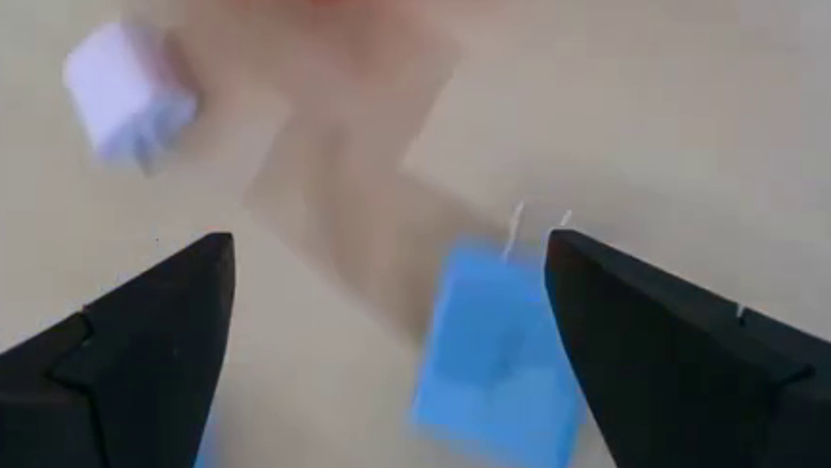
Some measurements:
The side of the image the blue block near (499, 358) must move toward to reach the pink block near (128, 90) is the left.
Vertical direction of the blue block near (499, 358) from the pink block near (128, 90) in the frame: down
